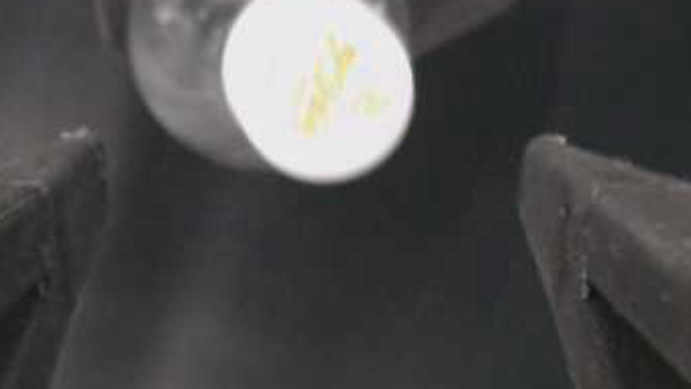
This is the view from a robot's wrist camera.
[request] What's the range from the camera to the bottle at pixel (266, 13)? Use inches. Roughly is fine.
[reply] 9 in
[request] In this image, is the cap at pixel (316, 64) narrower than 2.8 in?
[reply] Yes
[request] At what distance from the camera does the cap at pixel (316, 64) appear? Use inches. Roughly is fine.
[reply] 9 in
